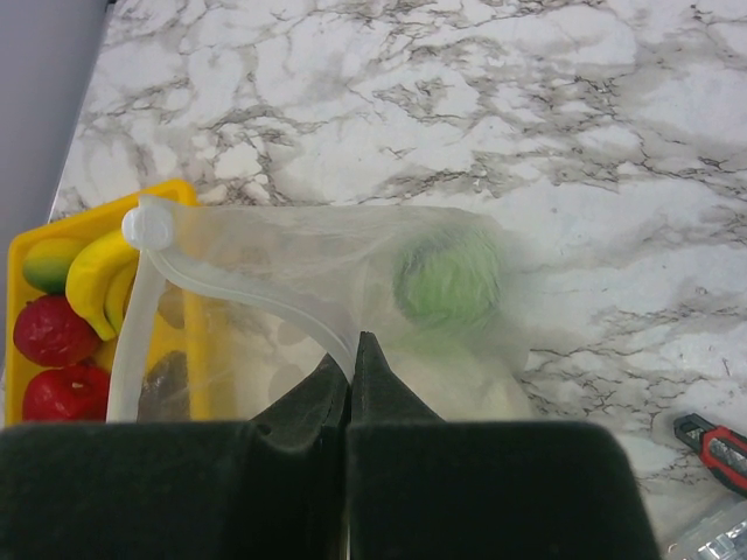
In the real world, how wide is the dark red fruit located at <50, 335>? 7.3 centimeters
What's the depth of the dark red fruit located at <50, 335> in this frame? 45.2 centimeters
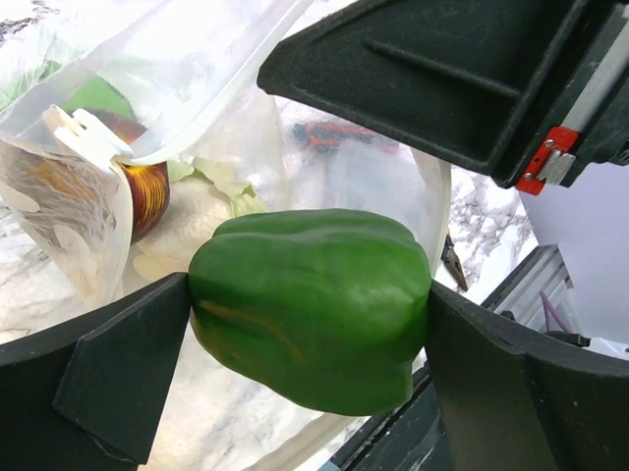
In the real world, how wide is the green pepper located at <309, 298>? 8.2 centimeters
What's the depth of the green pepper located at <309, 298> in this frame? 11.5 centimeters
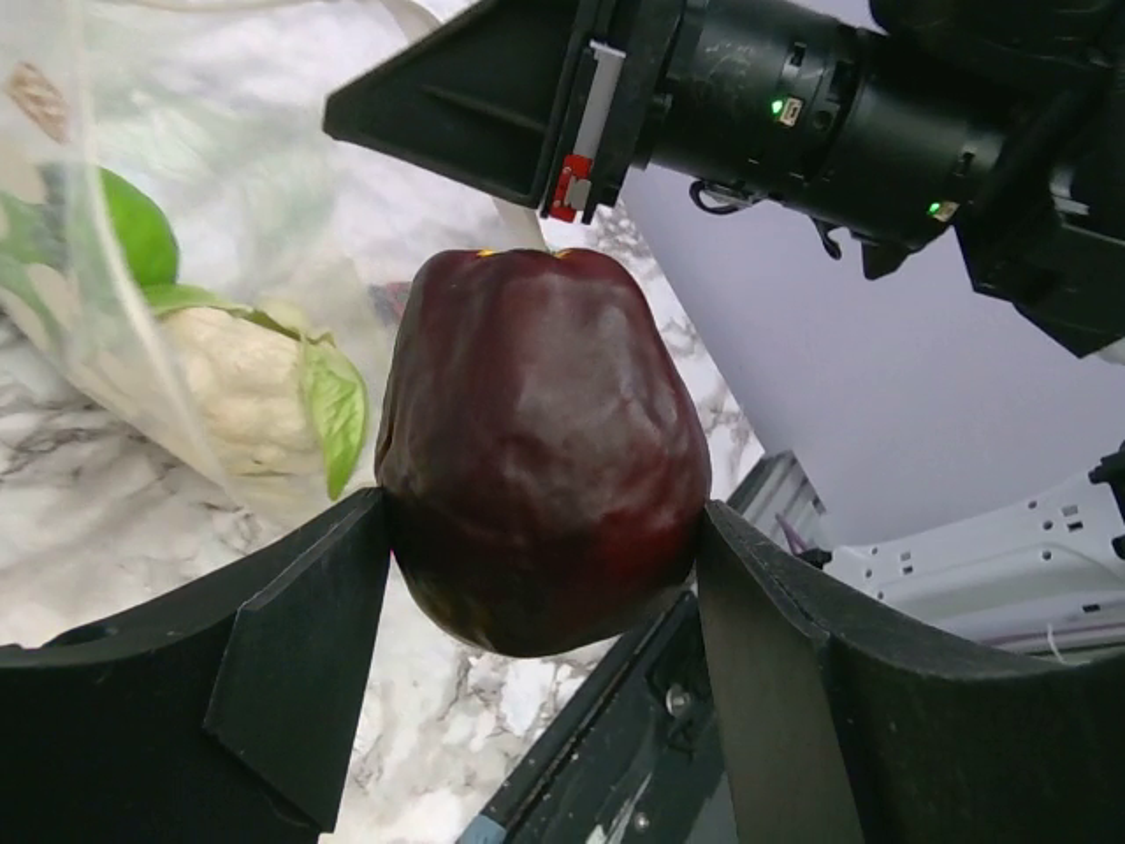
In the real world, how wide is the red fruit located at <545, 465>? 6.7 centimeters
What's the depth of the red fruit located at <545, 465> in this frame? 11.9 centimeters
